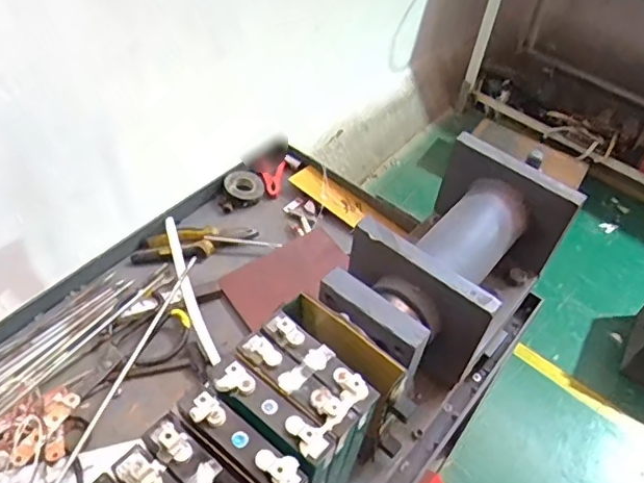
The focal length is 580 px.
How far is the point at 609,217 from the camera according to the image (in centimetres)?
228.8

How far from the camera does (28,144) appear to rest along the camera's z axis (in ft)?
3.98

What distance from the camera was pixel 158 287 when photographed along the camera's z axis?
94.1 centimetres

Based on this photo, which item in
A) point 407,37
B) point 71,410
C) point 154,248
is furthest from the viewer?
point 407,37

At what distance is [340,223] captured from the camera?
1.08 metres

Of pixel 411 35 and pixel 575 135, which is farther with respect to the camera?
pixel 575 135

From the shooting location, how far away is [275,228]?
1.06 meters

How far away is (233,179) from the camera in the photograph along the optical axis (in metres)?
1.10

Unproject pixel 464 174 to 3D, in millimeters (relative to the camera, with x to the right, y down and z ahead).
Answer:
(217, -102, 877)

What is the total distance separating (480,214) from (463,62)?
5.086ft

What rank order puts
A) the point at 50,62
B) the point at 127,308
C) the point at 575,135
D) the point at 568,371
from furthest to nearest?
the point at 575,135
the point at 568,371
the point at 50,62
the point at 127,308

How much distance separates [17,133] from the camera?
117.4 centimetres

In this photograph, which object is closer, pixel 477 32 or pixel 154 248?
pixel 154 248

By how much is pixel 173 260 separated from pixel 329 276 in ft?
1.43

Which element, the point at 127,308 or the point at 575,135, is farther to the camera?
the point at 575,135

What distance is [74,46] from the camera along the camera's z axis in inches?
45.33

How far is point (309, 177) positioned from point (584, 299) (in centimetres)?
126.0

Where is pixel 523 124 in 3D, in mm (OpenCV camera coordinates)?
(833, -483, 2372)

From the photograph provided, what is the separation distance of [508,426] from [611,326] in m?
0.63

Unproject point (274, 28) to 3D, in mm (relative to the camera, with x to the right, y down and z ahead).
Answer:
(-166, -740, 2011)

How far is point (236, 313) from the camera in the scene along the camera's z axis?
93.5cm

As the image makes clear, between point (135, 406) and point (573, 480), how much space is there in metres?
1.26

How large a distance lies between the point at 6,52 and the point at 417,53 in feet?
4.87
